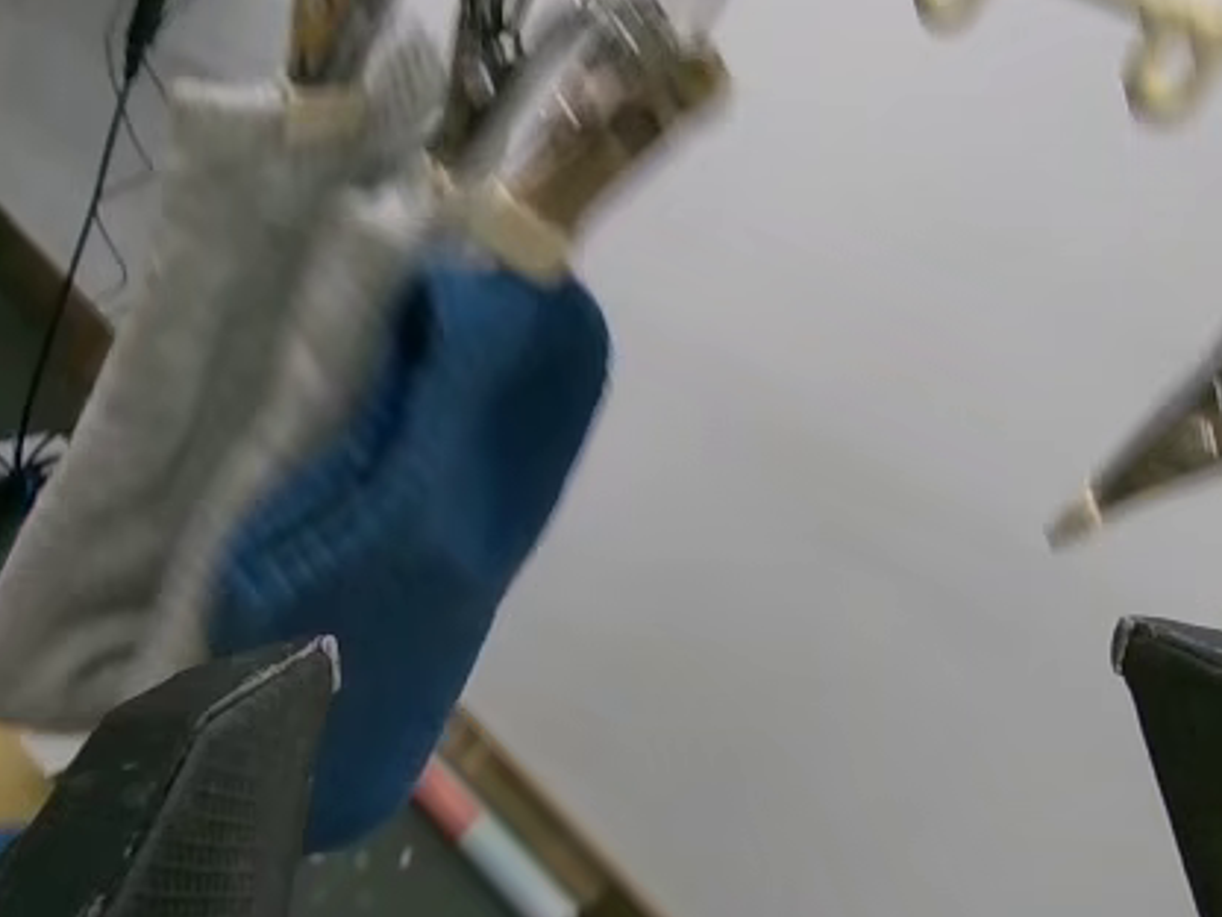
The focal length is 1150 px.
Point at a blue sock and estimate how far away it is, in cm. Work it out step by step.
Position in the image: (392, 545)
Opposite edges: (283, 485), (504, 596)
Span in the image = sqrt((504 - 283)^2 + (596 - 485)^2) = 247 px
Physical span: about 5.0 cm
Depth = focal length * physical span / span in the image = 1150 * 5.0 / 247 = 23.3 cm
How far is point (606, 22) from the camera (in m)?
0.196
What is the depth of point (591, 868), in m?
1.188
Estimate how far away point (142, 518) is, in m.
0.271
